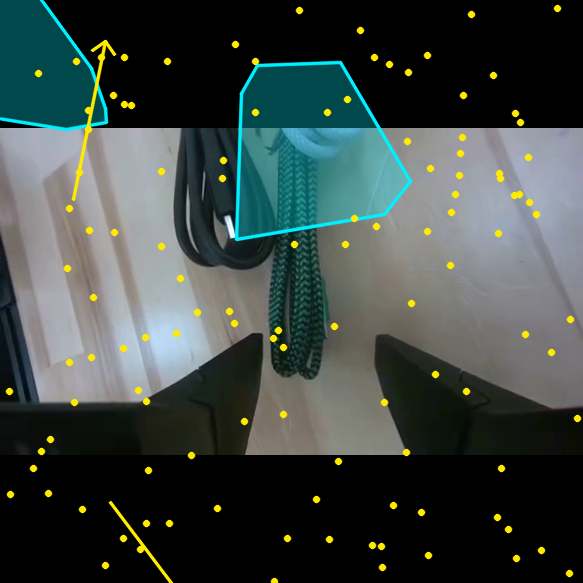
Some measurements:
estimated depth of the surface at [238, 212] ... 109 millimeters
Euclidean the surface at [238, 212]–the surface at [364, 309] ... 60 millimeters
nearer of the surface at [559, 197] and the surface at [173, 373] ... the surface at [559, 197]
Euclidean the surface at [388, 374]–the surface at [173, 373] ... 107 millimeters
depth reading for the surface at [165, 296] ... 150 millimeters
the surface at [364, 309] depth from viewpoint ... 114 millimeters
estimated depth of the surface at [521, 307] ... 95 millimeters
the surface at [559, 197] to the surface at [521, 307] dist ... 36 millimeters
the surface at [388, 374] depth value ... 95 millimeters
